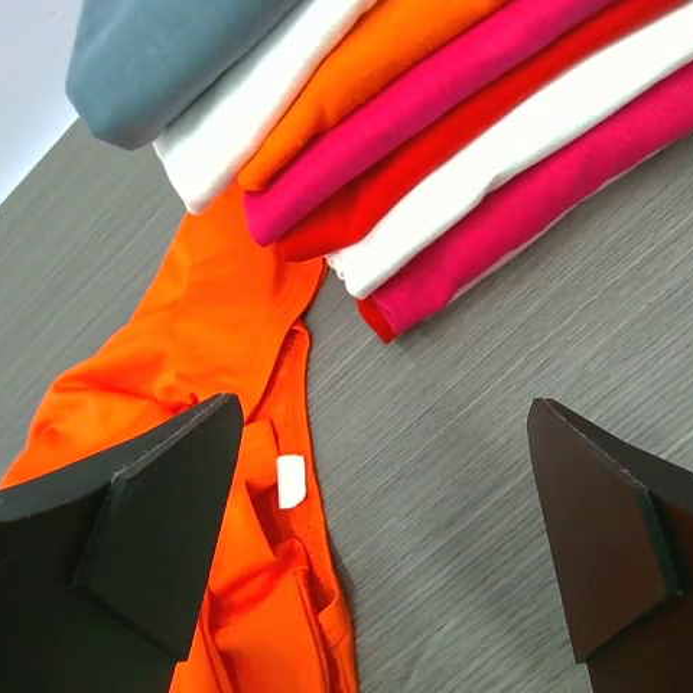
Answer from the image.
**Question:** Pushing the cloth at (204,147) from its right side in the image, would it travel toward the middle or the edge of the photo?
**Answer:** The edge.

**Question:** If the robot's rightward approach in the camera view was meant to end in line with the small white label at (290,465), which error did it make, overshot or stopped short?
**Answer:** Overshot.

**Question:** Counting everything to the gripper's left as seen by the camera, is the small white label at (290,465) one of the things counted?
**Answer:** Yes.

